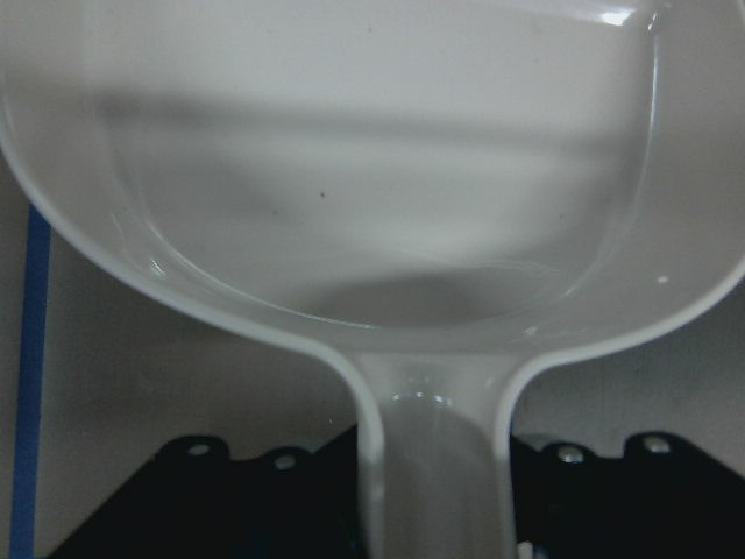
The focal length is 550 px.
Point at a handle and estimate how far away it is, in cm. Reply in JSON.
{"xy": [435, 489], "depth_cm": 10.6}
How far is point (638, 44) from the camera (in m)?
0.213
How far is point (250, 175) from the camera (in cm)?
19.6
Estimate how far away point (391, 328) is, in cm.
18.9
